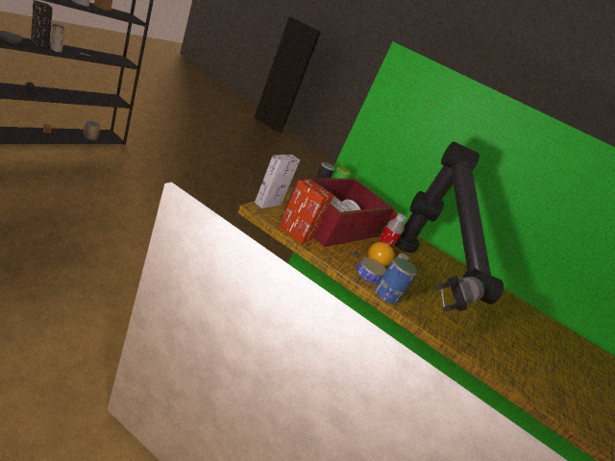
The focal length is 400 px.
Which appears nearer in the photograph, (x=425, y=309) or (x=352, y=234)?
(x=425, y=309)

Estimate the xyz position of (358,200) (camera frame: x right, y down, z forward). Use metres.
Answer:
(0.187, -0.110, 1.454)

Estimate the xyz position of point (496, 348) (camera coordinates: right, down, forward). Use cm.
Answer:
(52.8, 32.9, 111.9)

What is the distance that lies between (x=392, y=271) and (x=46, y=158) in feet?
6.98

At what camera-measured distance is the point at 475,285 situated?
1.04m

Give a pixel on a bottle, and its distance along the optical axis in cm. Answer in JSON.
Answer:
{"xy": [393, 230], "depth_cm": 131.0}

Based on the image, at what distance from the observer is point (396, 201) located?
172.1 cm

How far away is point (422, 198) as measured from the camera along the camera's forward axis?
1.34 metres

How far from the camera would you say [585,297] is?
58.59 inches

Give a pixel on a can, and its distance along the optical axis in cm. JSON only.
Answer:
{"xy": [396, 280], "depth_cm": 105.5}

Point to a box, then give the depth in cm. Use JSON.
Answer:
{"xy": [306, 210], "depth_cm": 113.5}

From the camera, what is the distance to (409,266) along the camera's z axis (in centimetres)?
107.5

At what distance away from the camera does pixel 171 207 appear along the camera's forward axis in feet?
2.91

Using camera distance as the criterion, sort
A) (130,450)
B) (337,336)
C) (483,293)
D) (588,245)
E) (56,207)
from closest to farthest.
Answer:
(337,336), (483,293), (130,450), (588,245), (56,207)

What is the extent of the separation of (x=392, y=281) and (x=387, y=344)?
351 mm

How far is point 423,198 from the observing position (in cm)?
133.7

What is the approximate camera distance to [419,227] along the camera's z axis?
138.2 centimetres

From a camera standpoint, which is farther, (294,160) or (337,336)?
(294,160)

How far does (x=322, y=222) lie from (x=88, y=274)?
109.6 cm

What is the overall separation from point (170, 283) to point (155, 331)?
0.557 ft
